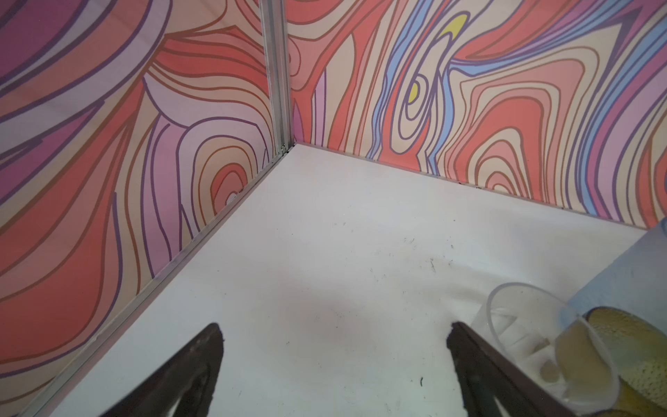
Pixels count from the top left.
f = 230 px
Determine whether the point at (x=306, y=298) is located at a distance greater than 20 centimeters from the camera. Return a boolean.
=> True
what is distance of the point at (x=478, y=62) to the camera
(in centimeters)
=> 38.3 centimeters
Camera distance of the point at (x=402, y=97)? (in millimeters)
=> 447 millimeters
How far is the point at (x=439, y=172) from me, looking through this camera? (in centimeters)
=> 50.2 centimeters
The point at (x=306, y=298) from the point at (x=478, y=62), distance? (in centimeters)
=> 43.3 centimeters
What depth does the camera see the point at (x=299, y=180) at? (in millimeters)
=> 437 millimeters
